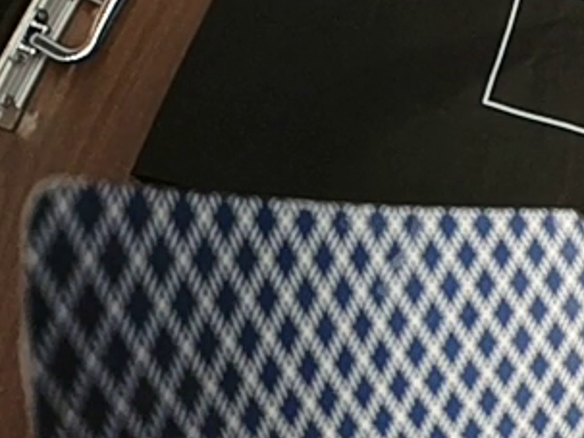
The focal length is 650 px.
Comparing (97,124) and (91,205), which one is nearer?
(91,205)

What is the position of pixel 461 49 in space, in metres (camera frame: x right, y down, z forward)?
(0.076, -0.078, 0.283)

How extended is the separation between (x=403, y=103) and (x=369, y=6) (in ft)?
0.185

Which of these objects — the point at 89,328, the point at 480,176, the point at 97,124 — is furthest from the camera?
the point at 97,124

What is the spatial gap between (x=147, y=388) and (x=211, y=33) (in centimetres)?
29.8

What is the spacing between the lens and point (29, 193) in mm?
363

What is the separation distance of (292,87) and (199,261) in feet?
0.852

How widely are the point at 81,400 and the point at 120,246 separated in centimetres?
1.3

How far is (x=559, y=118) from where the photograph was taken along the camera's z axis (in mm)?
260

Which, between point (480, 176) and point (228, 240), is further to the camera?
point (480, 176)

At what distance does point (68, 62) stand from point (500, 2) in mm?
241

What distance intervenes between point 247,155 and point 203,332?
251 mm

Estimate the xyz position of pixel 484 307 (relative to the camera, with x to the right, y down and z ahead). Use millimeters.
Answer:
(19, 9, 61)

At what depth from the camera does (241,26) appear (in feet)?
1.059

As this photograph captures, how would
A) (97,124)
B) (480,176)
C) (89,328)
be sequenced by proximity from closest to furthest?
(89,328) < (480,176) < (97,124)

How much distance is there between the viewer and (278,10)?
31.9 centimetres

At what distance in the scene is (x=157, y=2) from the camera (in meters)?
0.360

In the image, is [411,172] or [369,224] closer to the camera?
[369,224]

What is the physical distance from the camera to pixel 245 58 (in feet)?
1.035

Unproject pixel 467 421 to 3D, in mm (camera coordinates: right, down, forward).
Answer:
(17, 20, 60)

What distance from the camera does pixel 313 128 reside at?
11.61 inches

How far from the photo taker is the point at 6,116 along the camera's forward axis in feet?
1.214

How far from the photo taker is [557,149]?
25.8 centimetres
